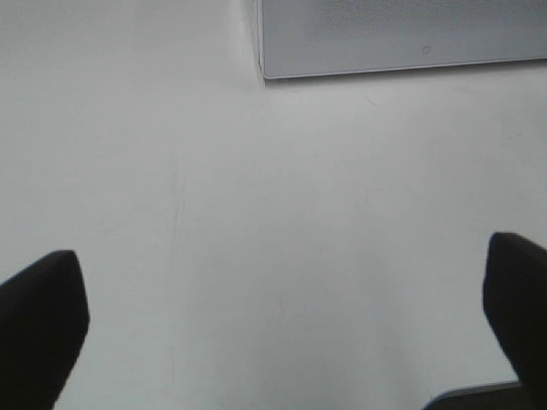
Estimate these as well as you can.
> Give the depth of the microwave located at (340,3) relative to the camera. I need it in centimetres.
approximately 47.9 cm
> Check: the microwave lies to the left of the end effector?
no
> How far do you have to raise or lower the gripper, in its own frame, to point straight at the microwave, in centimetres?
3.9 cm up
